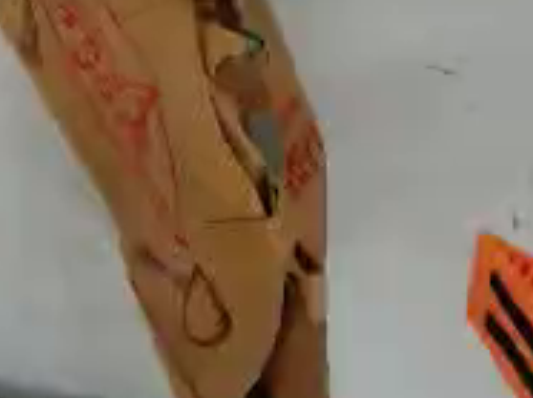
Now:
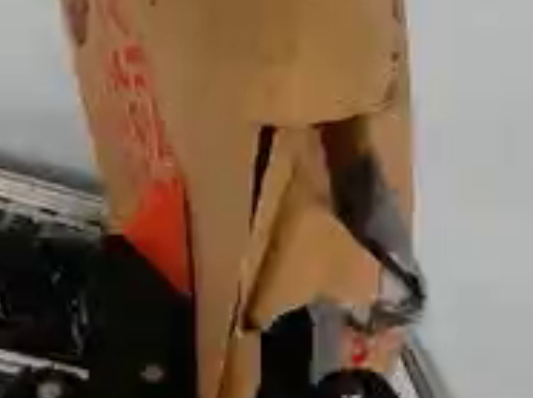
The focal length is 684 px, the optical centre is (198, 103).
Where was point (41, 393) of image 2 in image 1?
on the gripper
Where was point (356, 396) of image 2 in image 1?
on the gripper
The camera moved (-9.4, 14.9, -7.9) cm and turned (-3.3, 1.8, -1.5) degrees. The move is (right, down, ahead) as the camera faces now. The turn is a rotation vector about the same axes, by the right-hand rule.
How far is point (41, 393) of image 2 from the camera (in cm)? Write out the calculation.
In image 1: it moves with the camera, so can't triangulate
Estimated depth ≈ 12.6 cm
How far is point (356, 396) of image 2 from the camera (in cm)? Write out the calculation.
In image 1: it moves with the camera, so can't triangulate
Estimated depth ≈ 12.2 cm
